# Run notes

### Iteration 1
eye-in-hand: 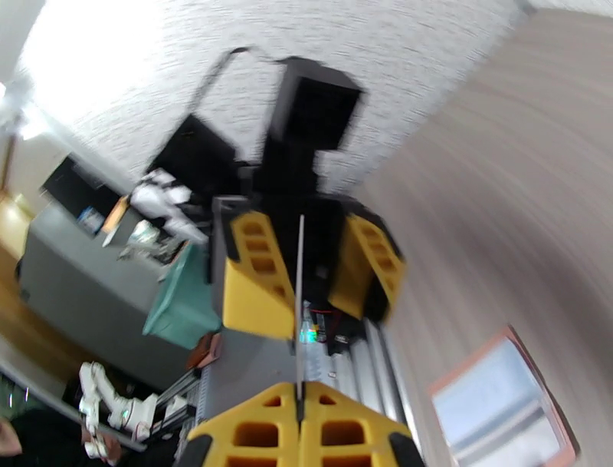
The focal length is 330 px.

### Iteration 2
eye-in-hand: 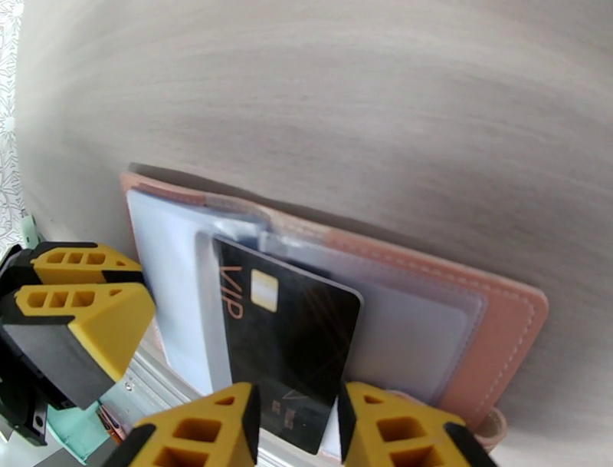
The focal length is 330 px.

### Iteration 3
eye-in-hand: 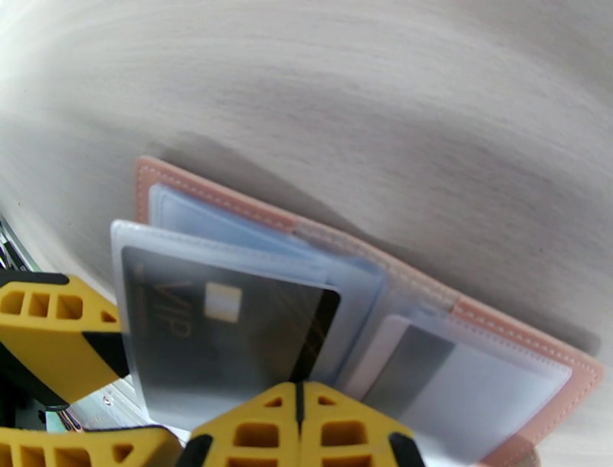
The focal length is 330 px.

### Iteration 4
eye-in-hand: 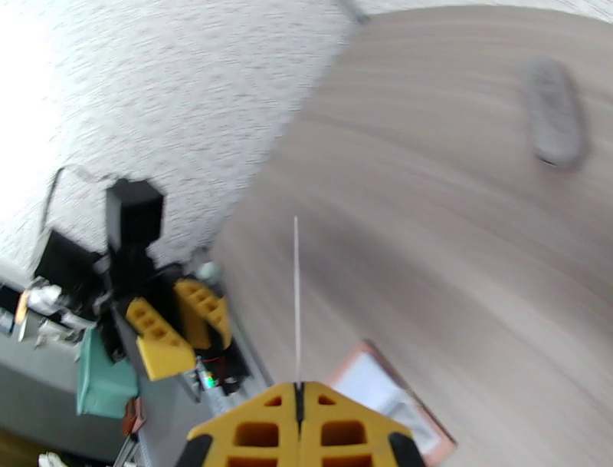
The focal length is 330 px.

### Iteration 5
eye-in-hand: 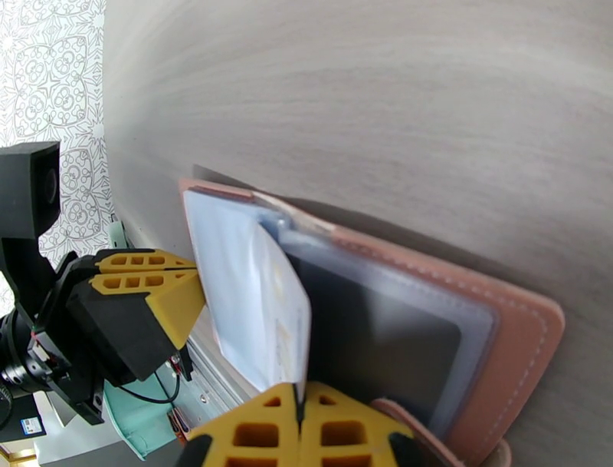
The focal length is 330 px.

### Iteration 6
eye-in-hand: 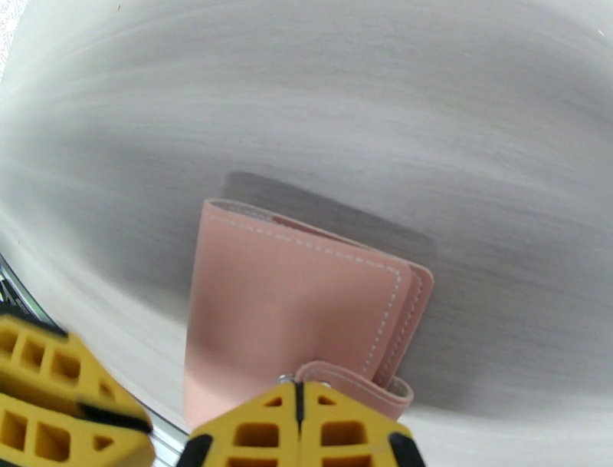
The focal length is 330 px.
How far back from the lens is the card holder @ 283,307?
About 99 millimetres from the camera.

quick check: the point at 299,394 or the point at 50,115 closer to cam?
The point at 299,394 is nearer the lens.

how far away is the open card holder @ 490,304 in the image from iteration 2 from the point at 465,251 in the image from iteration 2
That's roughly 14 millimetres.

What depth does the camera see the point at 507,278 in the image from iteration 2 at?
It's roughly 62 millimetres from the lens.

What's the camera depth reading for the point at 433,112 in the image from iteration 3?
60 millimetres.

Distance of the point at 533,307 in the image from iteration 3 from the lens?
63 millimetres from the camera.

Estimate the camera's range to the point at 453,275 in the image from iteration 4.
That's 292 millimetres.

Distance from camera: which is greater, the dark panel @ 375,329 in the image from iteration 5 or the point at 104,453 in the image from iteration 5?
The point at 104,453 in the image from iteration 5 is further.

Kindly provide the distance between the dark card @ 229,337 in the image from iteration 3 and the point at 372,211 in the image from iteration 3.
About 48 millimetres, straight-line.

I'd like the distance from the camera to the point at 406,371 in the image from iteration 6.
Roughly 103 millimetres from the viewpoint.

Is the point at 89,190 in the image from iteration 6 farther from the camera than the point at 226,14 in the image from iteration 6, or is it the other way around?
The point at 89,190 in the image from iteration 6 is further.

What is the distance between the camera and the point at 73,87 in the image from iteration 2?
The camera is 142 millimetres from the point at 73,87 in the image from iteration 2.

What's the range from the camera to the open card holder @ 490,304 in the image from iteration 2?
Depth: 63 millimetres.

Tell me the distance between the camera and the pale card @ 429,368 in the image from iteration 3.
Somewhere near 76 millimetres.

